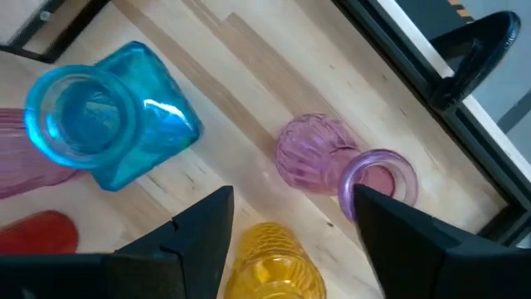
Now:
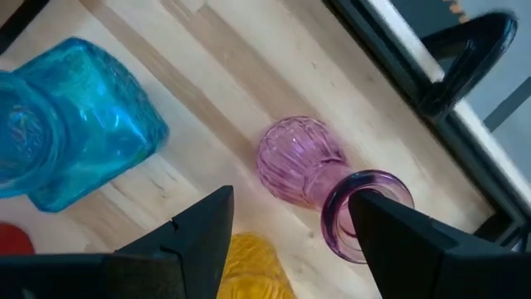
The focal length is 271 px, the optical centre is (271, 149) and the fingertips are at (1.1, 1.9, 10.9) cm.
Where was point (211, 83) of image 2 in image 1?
[238, 84]
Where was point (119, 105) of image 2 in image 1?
[171, 99]
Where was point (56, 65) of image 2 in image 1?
[122, 63]
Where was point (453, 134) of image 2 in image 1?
[463, 127]
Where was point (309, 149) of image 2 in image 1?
[325, 139]
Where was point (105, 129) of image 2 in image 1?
[160, 119]
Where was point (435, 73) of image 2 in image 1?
[444, 70]
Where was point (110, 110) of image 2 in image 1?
[165, 102]
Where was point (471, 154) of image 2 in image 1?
[482, 145]
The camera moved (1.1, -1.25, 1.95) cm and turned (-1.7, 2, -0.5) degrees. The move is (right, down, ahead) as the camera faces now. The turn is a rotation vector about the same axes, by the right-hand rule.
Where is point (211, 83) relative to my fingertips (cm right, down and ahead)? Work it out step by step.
Match in image 1: (238, 84)
Lens distortion: small
With the camera's turn undone = (238, 84) rotated by (1.7, -2, 0.5) degrees = (229, 75)
Disparity in x = 229 − 211 = 18 px
Pixels from centre = 229 − 271 = -42 px
Depth = (focal length × move right − pixels from centre × move ahead) / disparity = (271 × 1.1 − (-42) × 1.95) / 18 = (298.1 − (-81.9)) / 18 = 380 / 18 = 21.1 cm
Right of the camera = (x − centre x) × depth / focal length = (211 − 271) × 21.1 / 271 = -4.7 cm
Down from the camera = (y − centre y) × depth / focal length = (83 − 149) × 21.1 / 271 = -5.1 cm
Offset = (right, down, depth) − fingertips = (-4.7, -5.1, 21.1) − (1.1, 1.9, 10.9) = (-5.8, -7.0, 10.2) cm
Between the fingers? no
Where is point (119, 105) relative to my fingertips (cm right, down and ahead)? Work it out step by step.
Match in image 1: (171, 99)
Lens distortion: small
With the camera's turn undone = (171, 99) rotated by (1.7, -2, 0.5) degrees = (160, 89)
Disparity in x = 160 − 119 = 41 px
Pixels from centre = 160 − 271 = -111 px
Depth = (focal length × move right − pixels from centre × move ahead) / disparity = (271 × 1.1 − (-111) × 1.95) / 41 = (298.1 − (-216.45)) / 41 = 514.55 / 41 = 12.5 cm
Right of the camera = (x − centre x) × depth / focal length = (119 − 271) × 12.5 / 271 = -7.0 cm
Down from the camera = (y − centre y) × depth / focal length = (105 − 149) × 12.5 / 271 = -2.0 cm
Offset = (right, down, depth) − fingertips = (-7.0, -2.0, 12.5) − (1.1, 1.9, 10.9) = (-8.1, -3.9, 1.6) cm
Between the fingers? no
